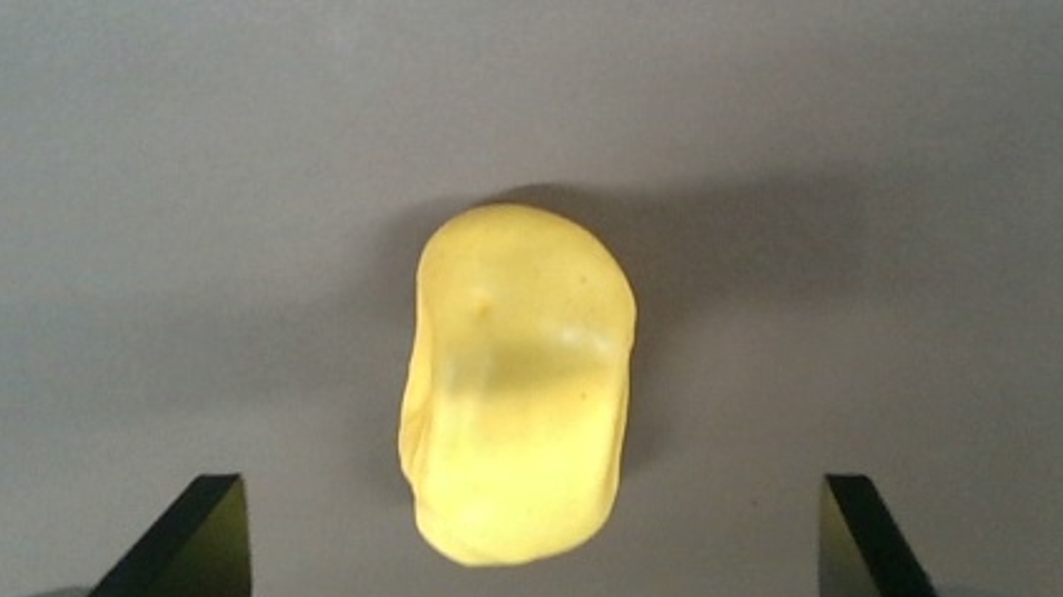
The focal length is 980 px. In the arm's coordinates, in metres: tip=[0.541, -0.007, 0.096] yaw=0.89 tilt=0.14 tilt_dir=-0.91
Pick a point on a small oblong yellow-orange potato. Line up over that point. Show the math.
Small oblong yellow-orange potato: pixel (515, 412)
Going straight down, the gripper lands at: (560, 382)
Gap right in the image ~ -0.011 m
Gap up in the image ~ -0.006 m
Image right, in the arm's axes = (cos(yaw), sin(yaw)) = (cos(0.89), sin(0.89)) = (0.629, 0.777)
Image up, in the arm's axes = (-sin(yaw), cos(yaw)) = (-0.777, 0.629)
Move = gap right * image right + gap up * image up = -0.011 * (0.629, 0.777) + (-0.006) * (-0.777, 0.629) = (-0.002, -0.012) m
New position = tip + move = (0.541, -0.007) + (-0.002, -0.012) = (0.539, -0.019) m
Distance to move = sqrt((-0.002)**2 + (-0.012)**2) = 0.012 m
Already lined up (within 0.02 m)? 0.012 < 0.02, so yes
